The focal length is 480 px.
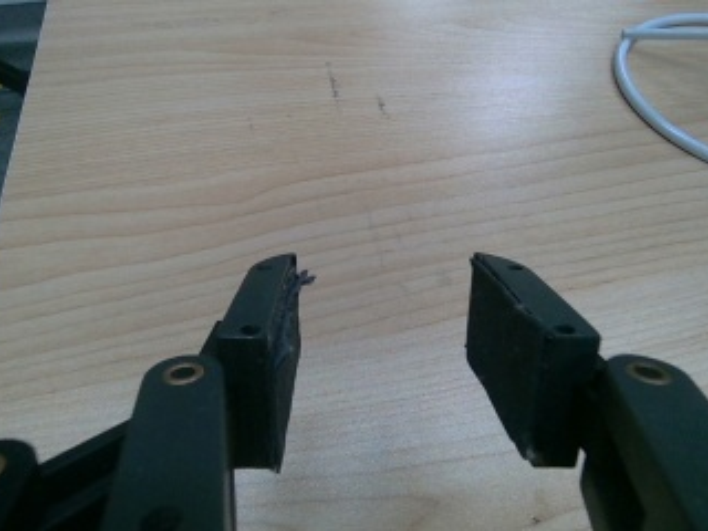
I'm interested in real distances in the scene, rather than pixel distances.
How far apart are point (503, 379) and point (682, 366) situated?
4.53 inches

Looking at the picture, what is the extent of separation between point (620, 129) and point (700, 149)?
3.4 cm

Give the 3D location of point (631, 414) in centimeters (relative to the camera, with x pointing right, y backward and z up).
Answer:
(3.5, -6.1, -1.9)

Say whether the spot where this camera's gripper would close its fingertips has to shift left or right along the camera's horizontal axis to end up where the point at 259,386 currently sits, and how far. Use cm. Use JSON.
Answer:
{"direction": "left", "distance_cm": 2.0}

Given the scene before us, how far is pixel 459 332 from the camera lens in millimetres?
170

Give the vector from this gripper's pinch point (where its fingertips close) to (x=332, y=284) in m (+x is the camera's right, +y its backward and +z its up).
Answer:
(-0.013, -0.066, -0.005)

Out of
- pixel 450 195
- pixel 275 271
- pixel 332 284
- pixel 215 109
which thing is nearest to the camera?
pixel 275 271

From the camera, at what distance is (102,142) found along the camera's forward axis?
0.213 m

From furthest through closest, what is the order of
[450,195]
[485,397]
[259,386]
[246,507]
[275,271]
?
[450,195], [485,397], [246,507], [275,271], [259,386]

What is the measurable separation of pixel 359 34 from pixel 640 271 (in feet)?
0.617

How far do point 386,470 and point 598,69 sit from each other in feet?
0.774

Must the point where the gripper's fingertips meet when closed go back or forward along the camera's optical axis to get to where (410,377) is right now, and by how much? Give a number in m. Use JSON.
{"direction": "forward", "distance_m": 0.048}

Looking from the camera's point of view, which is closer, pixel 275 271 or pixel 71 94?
pixel 275 271

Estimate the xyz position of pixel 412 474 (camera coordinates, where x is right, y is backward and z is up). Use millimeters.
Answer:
(17, -143, -62)

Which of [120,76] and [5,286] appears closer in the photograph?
[5,286]

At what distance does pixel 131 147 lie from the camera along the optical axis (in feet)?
0.696

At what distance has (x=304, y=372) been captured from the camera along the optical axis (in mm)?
159

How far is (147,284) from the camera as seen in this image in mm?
174

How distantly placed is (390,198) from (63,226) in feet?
0.437

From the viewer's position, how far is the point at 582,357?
0.243 ft

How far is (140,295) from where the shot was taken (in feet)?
0.563

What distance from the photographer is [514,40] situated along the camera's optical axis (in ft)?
0.891

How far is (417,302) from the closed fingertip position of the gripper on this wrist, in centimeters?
6.7

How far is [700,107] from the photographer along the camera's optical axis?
0.809 ft

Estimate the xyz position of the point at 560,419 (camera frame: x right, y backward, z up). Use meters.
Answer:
(0.033, -0.078, -0.025)

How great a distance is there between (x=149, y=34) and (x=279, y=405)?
0.257 meters
